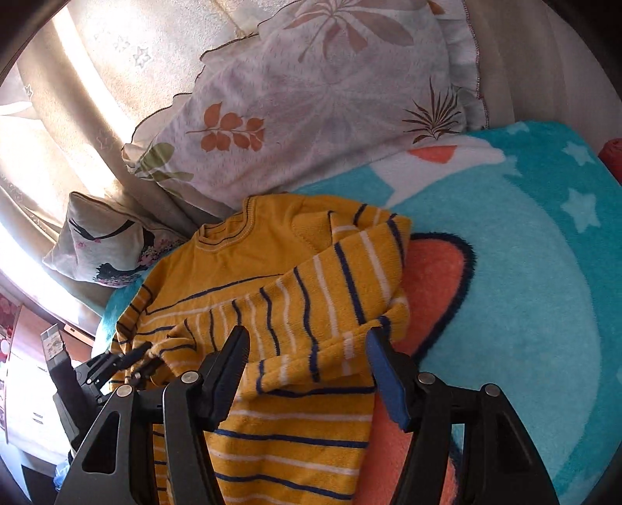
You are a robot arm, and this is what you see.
Query: Camera distance of pixel (226, 224)? (Unit: inches) Leave out the unit.
Result: 13.6
Query: Checking: how far is pixel (226, 224) from pixel (449, 205)? (Unit: inches) Leave out the unit.
Result: 11.7
Query: For this image, determine the depth of pixel (217, 443). (Unit: inches) Leave out the unit.
Result: 5.8
Query: Looking at this photo, what's the depth of pixel (125, 259)? (Unit: inches) Leave out the unit.
Result: 15.1
Query: Which object lies further away from the lens, pixel (365, 165) or pixel (449, 205)?
Result: pixel (365, 165)
Query: Roughly how far is pixel (333, 129) from pixel (365, 165) in the actual scene? (Unit: inches) Leave out the unit.
Result: 2.4
Query: How far away does pixel (333, 129) sit from the point where this was shot? (Unit: inches) Leave out the unit.
Result: 9.0
